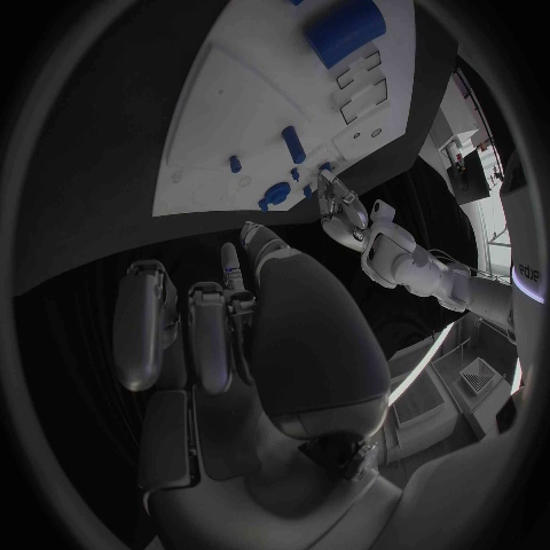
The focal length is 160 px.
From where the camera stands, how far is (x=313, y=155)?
0.238m

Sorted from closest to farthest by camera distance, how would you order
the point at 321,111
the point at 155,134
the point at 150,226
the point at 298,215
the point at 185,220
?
the point at 155,134 < the point at 321,111 < the point at 150,226 < the point at 185,220 < the point at 298,215

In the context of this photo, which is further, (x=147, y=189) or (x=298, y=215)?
(x=298, y=215)

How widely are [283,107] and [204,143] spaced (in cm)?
8.5

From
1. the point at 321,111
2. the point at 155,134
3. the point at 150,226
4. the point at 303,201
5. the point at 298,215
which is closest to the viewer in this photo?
the point at 155,134

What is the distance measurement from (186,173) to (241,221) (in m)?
0.260

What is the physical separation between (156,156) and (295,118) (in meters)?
0.158

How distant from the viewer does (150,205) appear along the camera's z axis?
179 millimetres

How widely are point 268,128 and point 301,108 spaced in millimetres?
48

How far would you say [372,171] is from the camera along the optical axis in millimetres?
412

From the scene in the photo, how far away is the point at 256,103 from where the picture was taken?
10.8 cm

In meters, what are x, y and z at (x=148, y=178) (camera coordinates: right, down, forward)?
(-0.149, -0.094, 0.137)

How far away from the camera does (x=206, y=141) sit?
0.123m

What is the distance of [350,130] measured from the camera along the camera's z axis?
189 millimetres

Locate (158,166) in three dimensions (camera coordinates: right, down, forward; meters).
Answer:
(-0.131, -0.101, 0.135)

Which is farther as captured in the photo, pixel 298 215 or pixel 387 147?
pixel 298 215

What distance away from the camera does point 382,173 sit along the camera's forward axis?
0.458m

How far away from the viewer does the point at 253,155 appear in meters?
0.175

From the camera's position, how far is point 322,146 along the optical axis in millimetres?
221

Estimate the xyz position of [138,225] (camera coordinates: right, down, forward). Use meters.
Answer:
(-0.220, -0.066, 0.194)

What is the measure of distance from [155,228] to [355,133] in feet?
1.254

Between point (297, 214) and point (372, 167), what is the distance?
0.319 m
